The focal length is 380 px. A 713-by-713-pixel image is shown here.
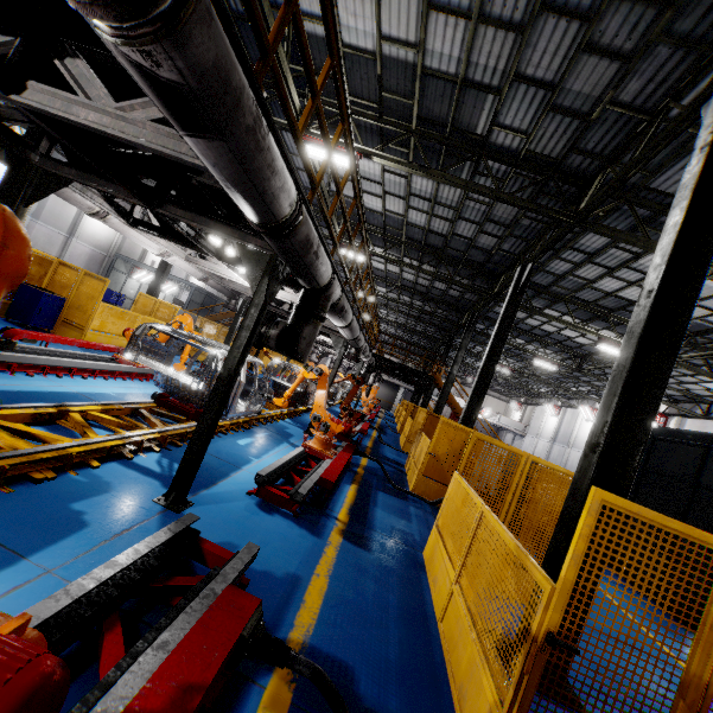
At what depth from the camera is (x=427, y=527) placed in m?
8.09

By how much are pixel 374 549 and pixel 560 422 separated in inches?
1610

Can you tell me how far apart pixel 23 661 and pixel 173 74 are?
7.32 feet

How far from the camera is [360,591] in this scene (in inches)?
179

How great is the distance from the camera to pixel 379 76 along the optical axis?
349 inches

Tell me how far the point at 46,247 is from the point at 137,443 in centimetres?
3140

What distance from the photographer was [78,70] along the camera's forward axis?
3.17 m

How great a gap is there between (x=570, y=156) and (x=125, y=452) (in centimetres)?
1106

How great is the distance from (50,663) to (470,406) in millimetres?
12316

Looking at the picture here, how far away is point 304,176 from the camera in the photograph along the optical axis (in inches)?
608

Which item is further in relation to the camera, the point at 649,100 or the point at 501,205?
the point at 501,205

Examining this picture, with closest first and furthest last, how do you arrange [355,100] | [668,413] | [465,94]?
[465,94] → [355,100] → [668,413]

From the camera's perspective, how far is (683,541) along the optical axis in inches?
379

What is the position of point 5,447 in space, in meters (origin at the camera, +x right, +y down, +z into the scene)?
(-3.74, 0.97, 4.02)

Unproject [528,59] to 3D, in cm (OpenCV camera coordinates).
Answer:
(328, -566, 720)

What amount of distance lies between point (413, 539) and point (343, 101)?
7061mm

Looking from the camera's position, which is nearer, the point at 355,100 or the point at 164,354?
the point at 164,354

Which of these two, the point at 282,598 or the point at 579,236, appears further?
the point at 579,236

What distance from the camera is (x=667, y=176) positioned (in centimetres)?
853

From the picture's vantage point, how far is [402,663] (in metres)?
3.63

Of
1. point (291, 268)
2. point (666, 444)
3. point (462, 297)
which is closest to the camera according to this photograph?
point (291, 268)

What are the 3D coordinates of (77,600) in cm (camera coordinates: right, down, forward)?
(-184, 162, 252)

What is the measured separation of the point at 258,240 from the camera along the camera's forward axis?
5.01m
